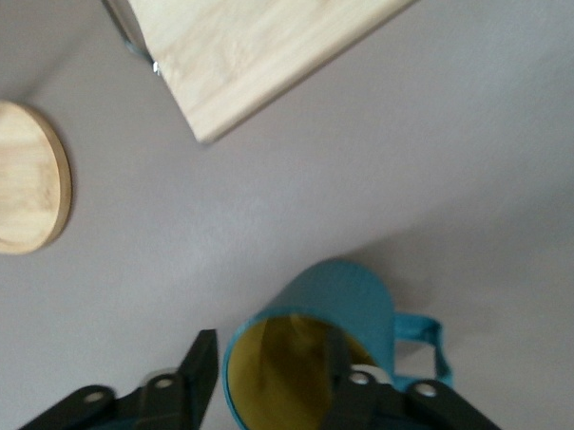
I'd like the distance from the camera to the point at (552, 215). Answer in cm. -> approximately 21.2 cm
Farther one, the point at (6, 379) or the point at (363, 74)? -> the point at (6, 379)
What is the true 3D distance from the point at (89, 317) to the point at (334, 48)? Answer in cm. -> approximately 30.8 cm
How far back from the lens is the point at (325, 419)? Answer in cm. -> approximately 9.0 cm
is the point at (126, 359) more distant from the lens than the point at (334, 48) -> yes
